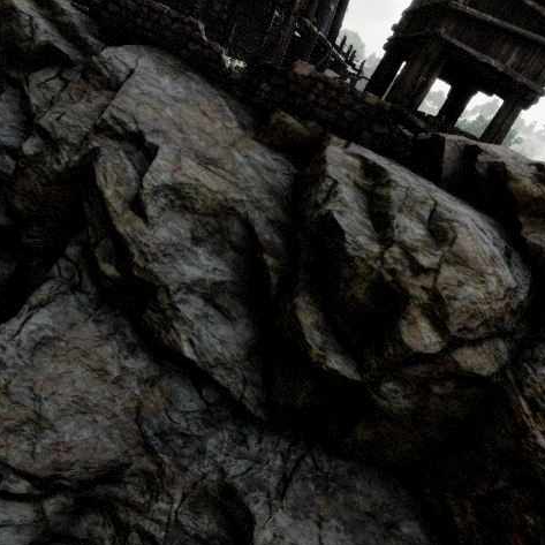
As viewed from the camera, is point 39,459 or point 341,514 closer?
point 39,459

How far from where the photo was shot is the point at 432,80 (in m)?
10.9

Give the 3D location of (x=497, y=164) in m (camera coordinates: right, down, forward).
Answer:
(3.05, -1.51, 5.35)

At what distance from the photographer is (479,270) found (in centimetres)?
425

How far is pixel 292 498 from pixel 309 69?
6.37m

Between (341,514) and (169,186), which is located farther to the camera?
(169,186)

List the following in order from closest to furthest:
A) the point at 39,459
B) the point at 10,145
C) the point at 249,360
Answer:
the point at 39,459
the point at 249,360
the point at 10,145

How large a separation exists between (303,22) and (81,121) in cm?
1057

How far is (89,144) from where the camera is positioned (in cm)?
542

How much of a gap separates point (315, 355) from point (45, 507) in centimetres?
331

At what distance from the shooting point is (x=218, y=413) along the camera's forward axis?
4.88m

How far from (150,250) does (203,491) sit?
9.88ft

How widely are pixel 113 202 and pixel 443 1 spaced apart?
1102 centimetres

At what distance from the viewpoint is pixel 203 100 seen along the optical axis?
635 cm

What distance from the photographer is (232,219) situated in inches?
216

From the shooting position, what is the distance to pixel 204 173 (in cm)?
544

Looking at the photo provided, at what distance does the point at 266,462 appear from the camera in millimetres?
4582

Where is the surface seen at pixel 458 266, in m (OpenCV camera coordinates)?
(1.96, -0.08, 4.18)

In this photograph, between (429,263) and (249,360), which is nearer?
(429,263)

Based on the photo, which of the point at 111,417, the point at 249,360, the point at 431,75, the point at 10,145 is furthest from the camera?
the point at 431,75

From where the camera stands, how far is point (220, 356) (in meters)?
4.84

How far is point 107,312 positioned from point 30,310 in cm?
98

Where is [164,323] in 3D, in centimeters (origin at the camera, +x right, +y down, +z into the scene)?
(-148, 67, 487)
